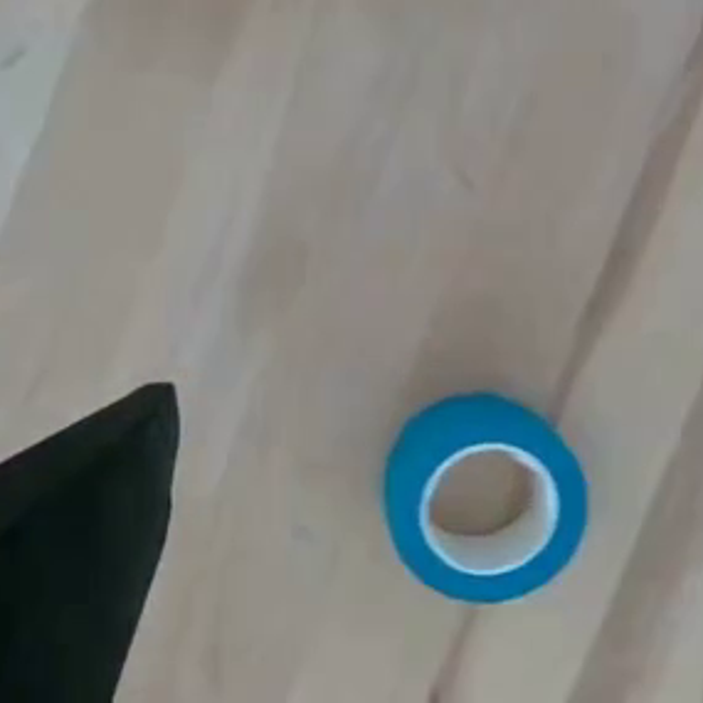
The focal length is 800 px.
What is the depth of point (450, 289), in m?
0.26
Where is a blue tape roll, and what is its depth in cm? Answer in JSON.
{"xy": [489, 568], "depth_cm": 24.6}
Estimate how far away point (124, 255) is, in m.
0.25
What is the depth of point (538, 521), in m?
0.25
